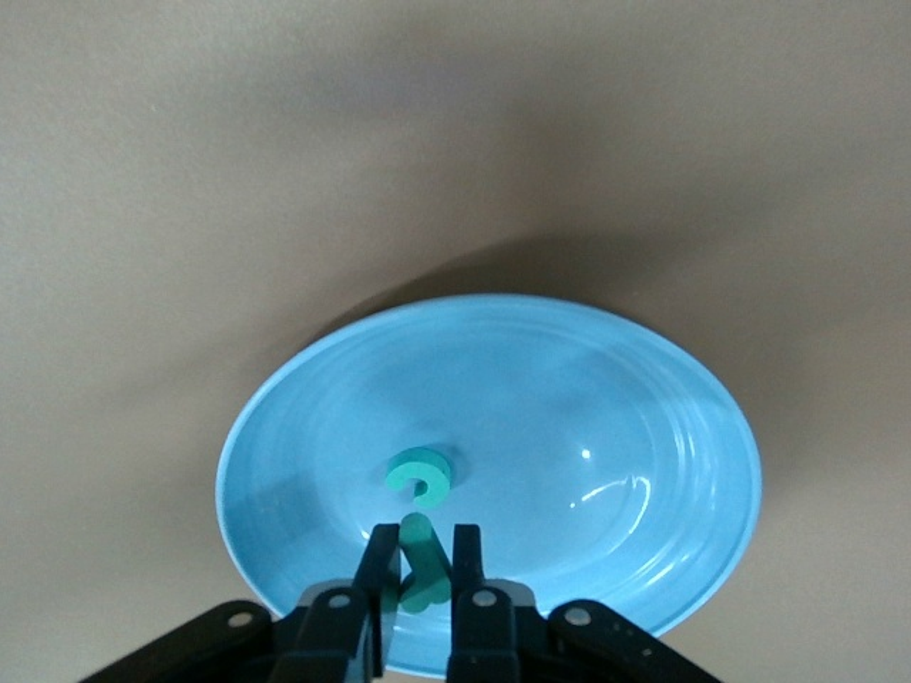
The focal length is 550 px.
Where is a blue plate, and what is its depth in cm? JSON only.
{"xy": [602, 454], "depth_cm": 20.8}
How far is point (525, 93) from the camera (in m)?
0.151
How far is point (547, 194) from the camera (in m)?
0.164
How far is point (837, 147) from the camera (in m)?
0.159
